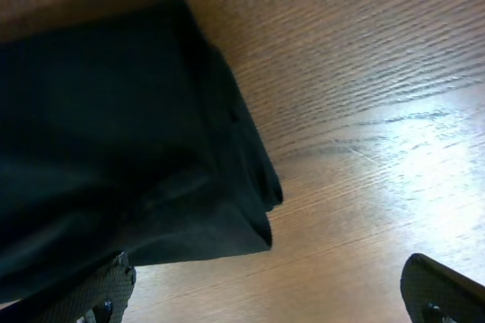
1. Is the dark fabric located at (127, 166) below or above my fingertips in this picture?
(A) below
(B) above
B
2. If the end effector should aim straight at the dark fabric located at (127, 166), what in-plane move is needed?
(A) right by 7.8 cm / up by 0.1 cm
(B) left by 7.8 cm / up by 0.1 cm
B
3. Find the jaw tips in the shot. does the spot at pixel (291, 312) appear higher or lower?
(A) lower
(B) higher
A
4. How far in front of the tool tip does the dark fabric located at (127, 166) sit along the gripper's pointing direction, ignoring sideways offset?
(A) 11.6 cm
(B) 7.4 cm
B
